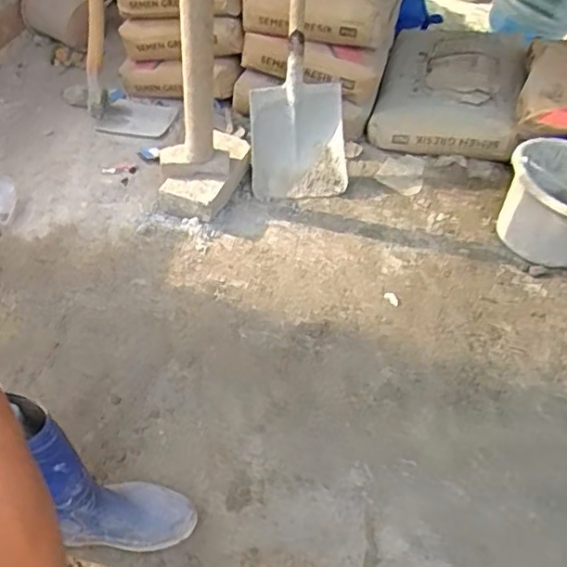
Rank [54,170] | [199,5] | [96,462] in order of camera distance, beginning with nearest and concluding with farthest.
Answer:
1. [96,462]
2. [199,5]
3. [54,170]

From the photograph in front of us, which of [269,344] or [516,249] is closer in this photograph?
[269,344]

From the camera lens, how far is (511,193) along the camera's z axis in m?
1.361

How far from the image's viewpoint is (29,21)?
2.203 m

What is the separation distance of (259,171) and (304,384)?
0.624 metres

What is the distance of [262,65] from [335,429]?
1032 mm

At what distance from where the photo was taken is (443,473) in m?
1.080

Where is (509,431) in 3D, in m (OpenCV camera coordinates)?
(0.394, 0.265, 1.150)

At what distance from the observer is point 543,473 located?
1.106m

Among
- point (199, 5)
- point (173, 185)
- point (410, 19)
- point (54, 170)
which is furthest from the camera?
point (410, 19)

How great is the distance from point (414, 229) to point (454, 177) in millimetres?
220

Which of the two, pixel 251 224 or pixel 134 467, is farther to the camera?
pixel 251 224

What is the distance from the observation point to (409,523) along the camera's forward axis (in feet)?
3.329

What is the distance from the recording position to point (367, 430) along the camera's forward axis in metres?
1.116

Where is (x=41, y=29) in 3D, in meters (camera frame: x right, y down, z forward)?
(-0.944, -0.994, 2.189)

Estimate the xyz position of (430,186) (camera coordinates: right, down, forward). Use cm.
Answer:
(35.9, -24.5, 160.6)

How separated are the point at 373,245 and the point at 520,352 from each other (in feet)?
1.245

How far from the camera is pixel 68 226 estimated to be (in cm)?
143.1

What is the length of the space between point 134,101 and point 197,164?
1.869 ft

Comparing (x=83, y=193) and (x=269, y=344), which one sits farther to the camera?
(x=83, y=193)

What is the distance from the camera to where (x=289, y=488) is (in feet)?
3.349

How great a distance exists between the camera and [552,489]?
3.583 ft

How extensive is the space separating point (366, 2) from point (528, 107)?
0.456m
